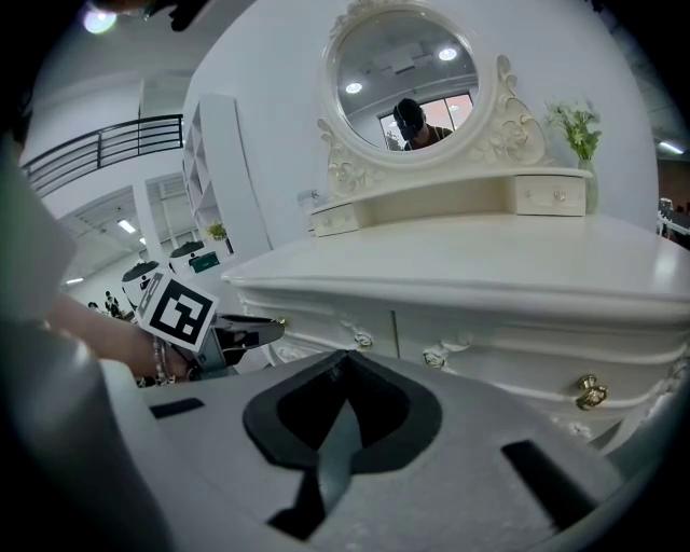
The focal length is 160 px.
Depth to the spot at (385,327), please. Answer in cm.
16.2

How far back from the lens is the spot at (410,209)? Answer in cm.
43.2

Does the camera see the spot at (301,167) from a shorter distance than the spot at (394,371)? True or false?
false

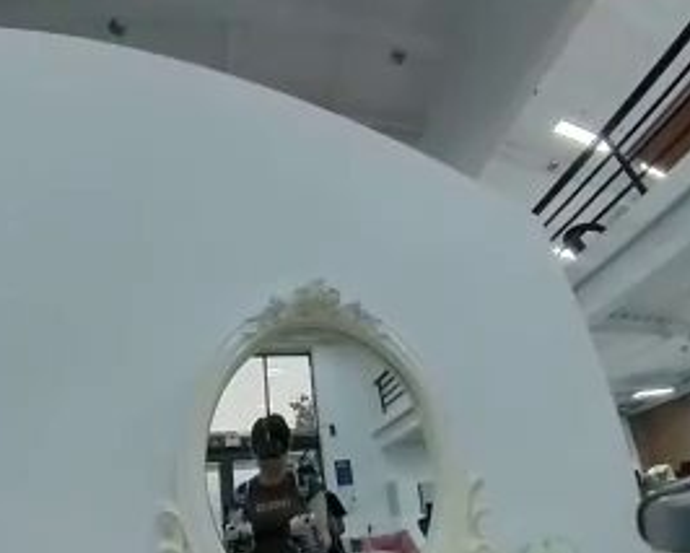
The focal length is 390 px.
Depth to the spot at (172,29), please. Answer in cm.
388.9

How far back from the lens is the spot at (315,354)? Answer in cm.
81.3

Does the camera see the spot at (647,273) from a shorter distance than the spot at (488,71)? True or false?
true

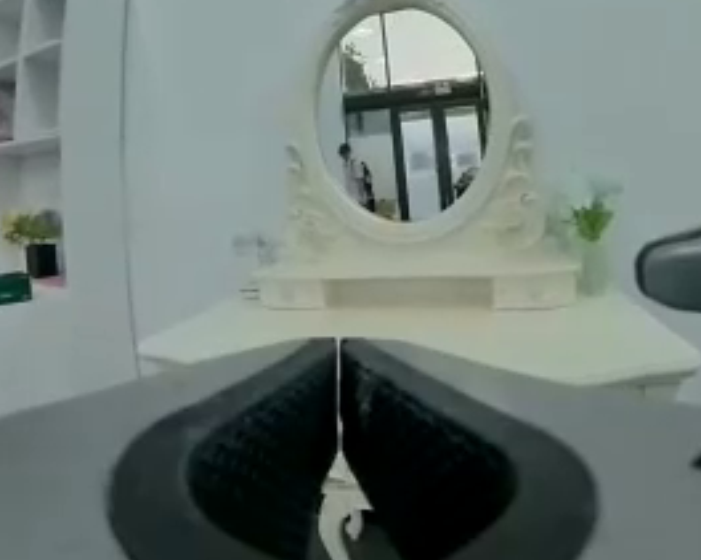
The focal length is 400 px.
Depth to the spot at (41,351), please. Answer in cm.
105.0

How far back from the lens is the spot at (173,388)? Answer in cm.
8.6

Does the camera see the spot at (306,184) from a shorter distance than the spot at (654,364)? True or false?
false

